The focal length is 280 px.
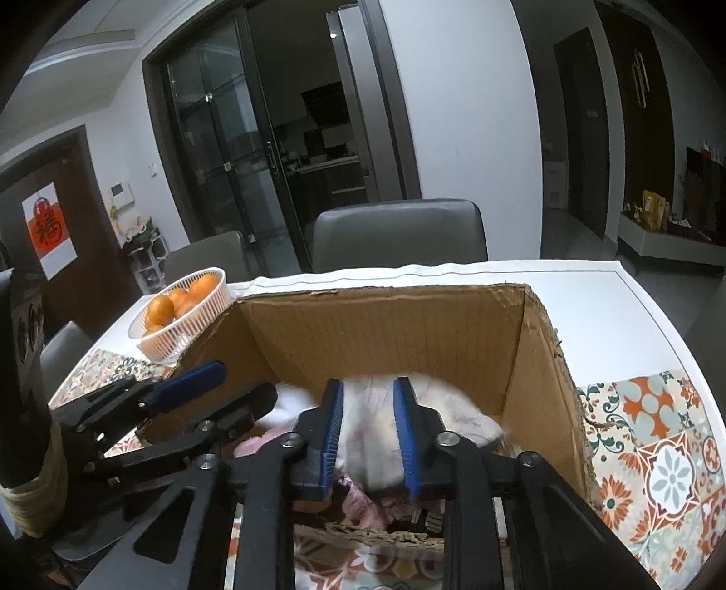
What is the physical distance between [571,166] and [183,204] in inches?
145.75

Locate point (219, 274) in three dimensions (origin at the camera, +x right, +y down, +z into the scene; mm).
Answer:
(-308, -79, 524)

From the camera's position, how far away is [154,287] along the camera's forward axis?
1.674 metres

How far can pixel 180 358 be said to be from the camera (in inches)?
6.40

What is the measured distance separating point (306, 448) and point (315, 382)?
0.592ft

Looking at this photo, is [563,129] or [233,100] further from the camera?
[563,129]

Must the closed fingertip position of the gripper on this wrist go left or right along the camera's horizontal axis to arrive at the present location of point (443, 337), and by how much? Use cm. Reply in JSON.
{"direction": "right", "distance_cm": 5.2}

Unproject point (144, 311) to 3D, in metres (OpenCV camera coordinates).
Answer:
(-0.510, -0.004, 0.491)

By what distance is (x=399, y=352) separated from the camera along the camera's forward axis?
0.683 feet

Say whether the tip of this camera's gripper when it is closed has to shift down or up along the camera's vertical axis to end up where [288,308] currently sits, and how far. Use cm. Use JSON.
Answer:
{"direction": "up", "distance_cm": 4.0}

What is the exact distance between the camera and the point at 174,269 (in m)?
0.703

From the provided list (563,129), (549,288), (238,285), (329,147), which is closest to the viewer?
(549,288)

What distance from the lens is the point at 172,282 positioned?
711 millimetres

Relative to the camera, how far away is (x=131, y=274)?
5.180ft

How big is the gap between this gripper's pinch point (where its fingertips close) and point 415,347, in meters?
0.081

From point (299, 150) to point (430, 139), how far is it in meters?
2.769

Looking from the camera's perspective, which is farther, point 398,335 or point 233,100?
point 233,100

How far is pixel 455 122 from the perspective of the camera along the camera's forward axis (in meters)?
0.931

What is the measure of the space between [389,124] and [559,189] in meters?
2.533

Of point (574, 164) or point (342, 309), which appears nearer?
point (342, 309)

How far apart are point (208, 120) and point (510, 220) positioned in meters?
1.776

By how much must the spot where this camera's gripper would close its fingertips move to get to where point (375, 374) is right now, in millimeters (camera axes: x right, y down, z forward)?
(5, 15, 101)

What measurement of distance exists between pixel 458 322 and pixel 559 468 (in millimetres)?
116

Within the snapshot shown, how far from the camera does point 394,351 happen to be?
0.209 metres

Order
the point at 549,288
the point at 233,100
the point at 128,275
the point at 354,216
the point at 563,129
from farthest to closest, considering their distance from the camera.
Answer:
the point at 563,129
the point at 128,275
the point at 233,100
the point at 354,216
the point at 549,288

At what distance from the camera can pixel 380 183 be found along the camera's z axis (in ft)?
4.474

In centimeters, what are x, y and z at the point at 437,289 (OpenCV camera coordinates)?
(4.5, -1.5, 17.4)
